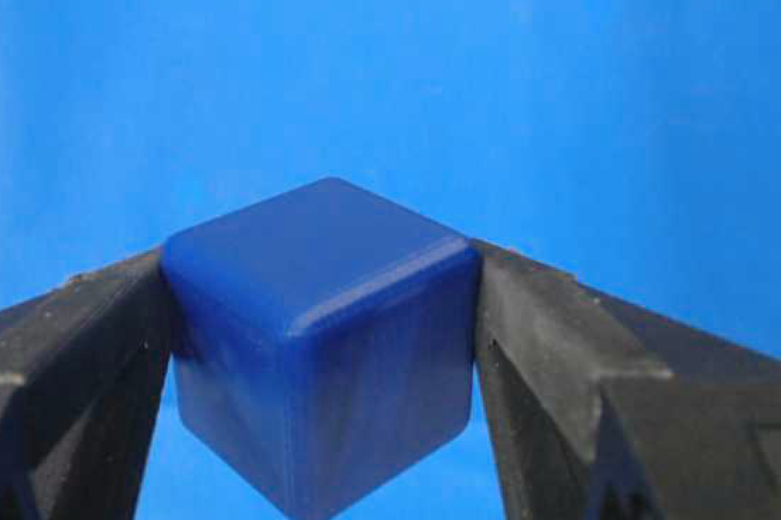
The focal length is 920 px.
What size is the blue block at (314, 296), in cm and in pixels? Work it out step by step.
Physical span: about 5.1 cm
Endpoints: (278, 197), (383, 481)
Span in the image = sqrt((383 - 278)^2 + (481 - 197)^2) = 303 px
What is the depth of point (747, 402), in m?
0.083
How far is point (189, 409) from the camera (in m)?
0.162
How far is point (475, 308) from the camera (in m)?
0.135
